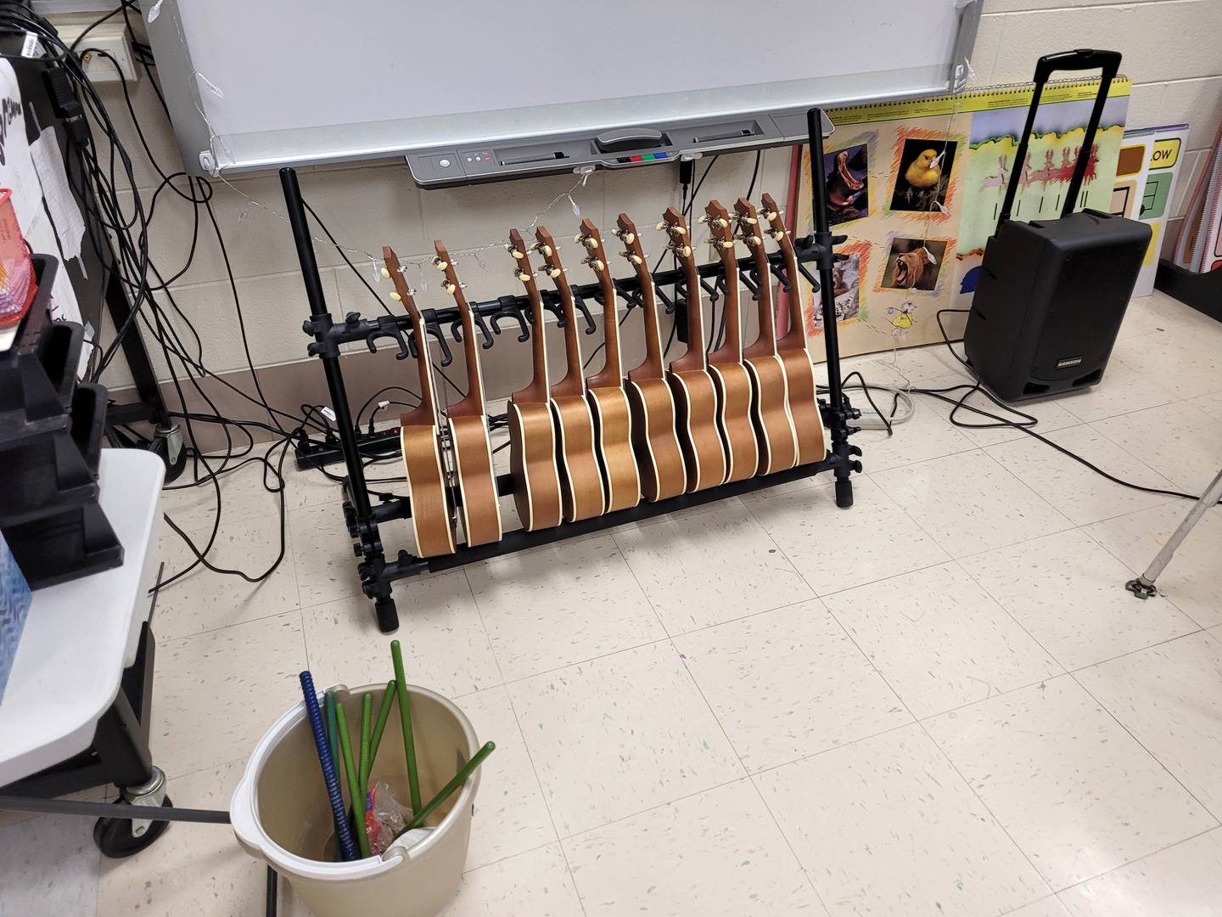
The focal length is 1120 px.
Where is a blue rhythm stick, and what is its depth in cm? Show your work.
Location: (327, 768)
Edges: (303, 672), (350, 858)
Span in pixels = √((350 - 303)² + (858 - 672)²) = 192 px
Real span ≈ 23.8 cm
Depth = focal length · real span / span in pixels = 1120 · 23.8 / 192 = 138.8 cm
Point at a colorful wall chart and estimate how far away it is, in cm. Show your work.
Location: (944, 197)
Edges: (805, 297), (1125, 80)
Span in pixels = √((1125 - 805)² + (297 - 80)²) = 387 px
Real span ≈ 87.8 cm
Depth = focal length · real span / span in pixels = 1120 · 87.8 / 387 = 254.1 cm
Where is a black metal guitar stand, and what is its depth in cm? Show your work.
Location: (514, 305)
Edges: (299, 452), (838, 339)
Span in pixels = √((838 - 299)² + (452 - 339)²) = 551 px
Real span ≈ 92.2 cm
Depth = focal length · real span / span in pixels = 1120 · 92.2 / 551 = 187.4 cm
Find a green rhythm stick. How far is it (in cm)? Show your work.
Location: (406, 725)
Edges: (395, 639), (417, 811)
Span in pixels = √((417 - 395)² + (811 - 639)²) = 173 px
Real span ≈ 22.4 cm
Depth = focal length · real span / span in pixels = 1120 · 22.4 / 173 = 145.0 cm
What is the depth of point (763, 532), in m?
2.114
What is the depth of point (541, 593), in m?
1.982
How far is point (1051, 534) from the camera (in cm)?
209.0
